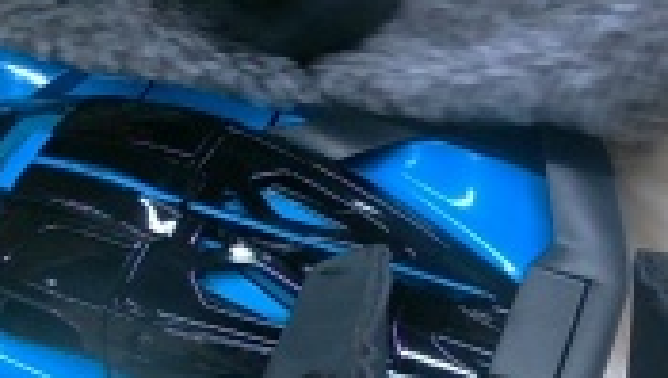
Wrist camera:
I need to know which of the spot at (124, 303) and the spot at (280, 116) is farther from the camera.
the spot at (280, 116)
Depth to the spot at (536, 345), please.
9 centimetres
How far would I have to move to get from the spot at (280, 116) to the spot at (608, 70) in a straight line?
5 centimetres
Looking at this photo, what's the depth of the spot at (482, 318)?
9 centimetres
Let me check the distance from the spot at (482, 318) to the spot at (124, 303).
4 centimetres
